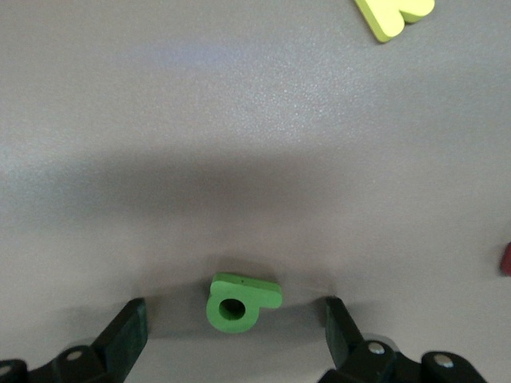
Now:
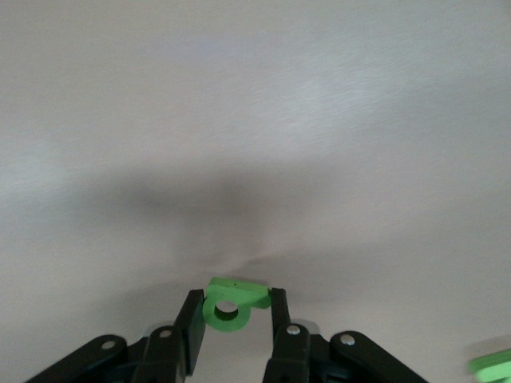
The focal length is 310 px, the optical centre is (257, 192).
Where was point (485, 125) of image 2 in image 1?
[324, 131]
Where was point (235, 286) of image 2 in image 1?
moved
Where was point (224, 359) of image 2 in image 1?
out of view
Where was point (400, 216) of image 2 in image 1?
[224, 241]
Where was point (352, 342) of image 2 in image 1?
on the gripper
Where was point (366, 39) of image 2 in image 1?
[167, 16]
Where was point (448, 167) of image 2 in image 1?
[281, 182]
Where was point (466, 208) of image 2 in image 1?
[306, 233]
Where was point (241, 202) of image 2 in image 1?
[23, 220]
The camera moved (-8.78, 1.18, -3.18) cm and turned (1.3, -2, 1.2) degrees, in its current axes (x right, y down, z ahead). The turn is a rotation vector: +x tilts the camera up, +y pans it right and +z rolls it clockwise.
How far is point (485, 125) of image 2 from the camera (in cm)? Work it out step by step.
Match in image 1: (324, 131)
Lens distortion: small
With the camera's turn undone = (324, 131) rotated by (-1.3, 2, -1.2) degrees = (334, 136)
Disparity in x = 334 - 485 = -151 px
Pixels from centre = 334 - 257 = 77 px
Depth = (focal length × move right - pixels from centre × move ahead) / disparity = (310 × (-8.78) - 77 × (-3.18)) / (-151) = (-2721.8 - (-244.86)) / (-151) = -2476.94 / (-151) = 16.4 cm
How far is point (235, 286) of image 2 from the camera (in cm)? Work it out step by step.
Match in image 1: it moved, so can't triangulate
Estimated depth ≈ 14.6 cm
